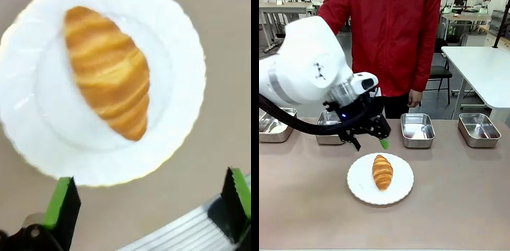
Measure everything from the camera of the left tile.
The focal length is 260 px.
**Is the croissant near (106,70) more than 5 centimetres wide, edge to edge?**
Yes

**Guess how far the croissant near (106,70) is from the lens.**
221 millimetres

